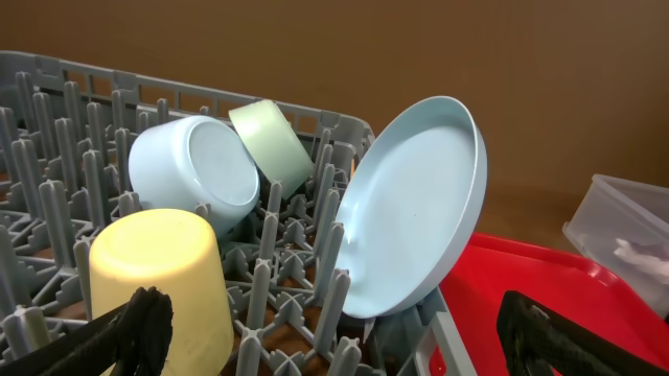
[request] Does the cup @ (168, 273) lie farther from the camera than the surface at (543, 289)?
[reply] No
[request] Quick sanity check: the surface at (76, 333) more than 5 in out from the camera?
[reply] No
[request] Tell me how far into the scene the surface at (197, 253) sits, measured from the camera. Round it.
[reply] Roughly 0.16 m.
